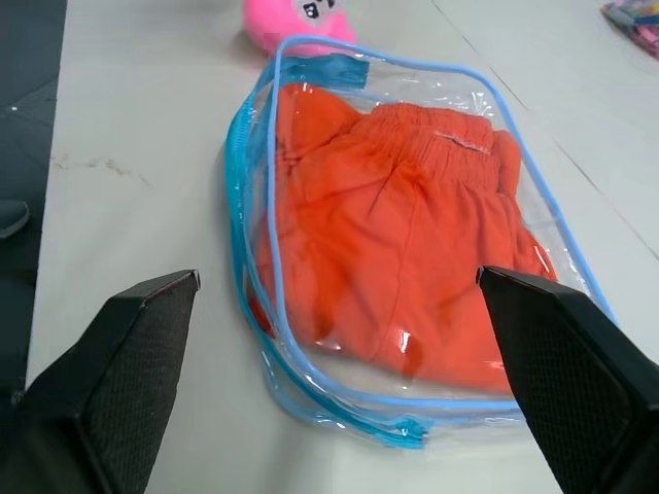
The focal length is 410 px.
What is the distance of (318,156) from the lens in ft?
0.745

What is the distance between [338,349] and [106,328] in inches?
5.06

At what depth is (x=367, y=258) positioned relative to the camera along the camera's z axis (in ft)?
0.642

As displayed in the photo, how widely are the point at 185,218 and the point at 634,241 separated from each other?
0.301m

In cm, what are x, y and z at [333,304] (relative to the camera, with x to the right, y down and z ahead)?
(0.4, 2.6, 18.2)

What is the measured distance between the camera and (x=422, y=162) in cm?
24.5

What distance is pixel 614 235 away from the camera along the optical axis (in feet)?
0.920

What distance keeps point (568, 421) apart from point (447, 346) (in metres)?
0.122

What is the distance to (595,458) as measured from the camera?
0.062 m

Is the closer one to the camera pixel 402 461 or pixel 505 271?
pixel 505 271

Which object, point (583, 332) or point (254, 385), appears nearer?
point (583, 332)

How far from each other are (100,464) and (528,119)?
400 mm

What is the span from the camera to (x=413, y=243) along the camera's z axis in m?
0.208

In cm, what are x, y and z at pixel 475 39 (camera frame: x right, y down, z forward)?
(17.1, -23.3, 45.1)

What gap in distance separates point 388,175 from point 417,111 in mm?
70

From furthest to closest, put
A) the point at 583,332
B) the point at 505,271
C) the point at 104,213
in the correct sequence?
the point at 104,213, the point at 505,271, the point at 583,332

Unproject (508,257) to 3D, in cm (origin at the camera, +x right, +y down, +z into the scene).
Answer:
(10.3, 0.6, 22.5)

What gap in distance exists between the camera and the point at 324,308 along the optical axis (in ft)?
0.589

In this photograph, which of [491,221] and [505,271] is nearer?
[505,271]

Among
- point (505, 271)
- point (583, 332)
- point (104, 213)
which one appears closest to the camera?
point (583, 332)

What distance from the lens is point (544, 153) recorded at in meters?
0.330

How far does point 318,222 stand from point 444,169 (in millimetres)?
98

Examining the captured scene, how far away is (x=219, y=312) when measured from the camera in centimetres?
19.4
